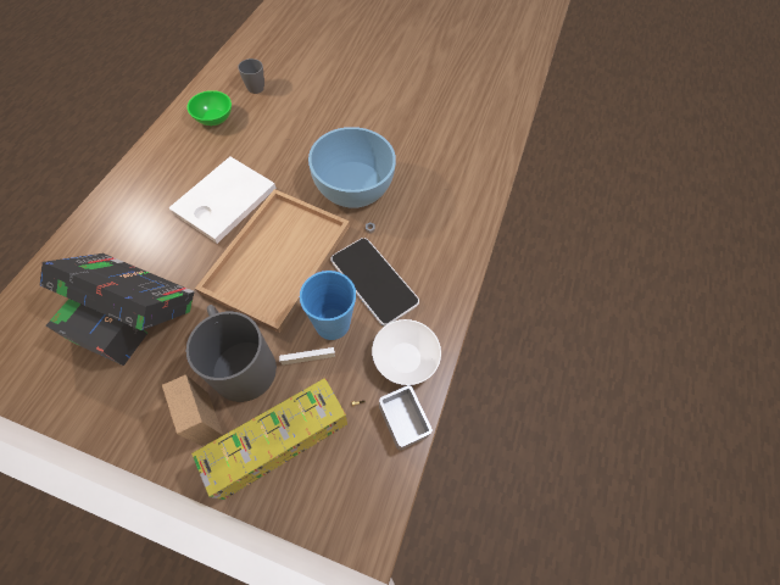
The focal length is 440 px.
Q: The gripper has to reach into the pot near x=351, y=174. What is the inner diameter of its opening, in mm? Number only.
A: 139
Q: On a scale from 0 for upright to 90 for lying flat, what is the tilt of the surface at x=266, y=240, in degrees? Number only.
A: 90
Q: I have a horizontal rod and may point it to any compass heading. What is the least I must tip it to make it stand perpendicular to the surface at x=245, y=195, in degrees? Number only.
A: 90
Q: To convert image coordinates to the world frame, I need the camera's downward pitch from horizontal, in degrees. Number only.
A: 62
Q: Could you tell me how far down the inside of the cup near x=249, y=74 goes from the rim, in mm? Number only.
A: 47
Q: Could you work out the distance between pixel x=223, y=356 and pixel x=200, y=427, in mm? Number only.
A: 134
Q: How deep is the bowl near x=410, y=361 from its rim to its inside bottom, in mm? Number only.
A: 29
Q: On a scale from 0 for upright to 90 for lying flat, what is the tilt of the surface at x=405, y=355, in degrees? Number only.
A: 90
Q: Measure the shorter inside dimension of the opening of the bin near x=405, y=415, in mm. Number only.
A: 42
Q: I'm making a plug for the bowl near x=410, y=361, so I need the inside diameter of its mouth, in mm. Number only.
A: 96
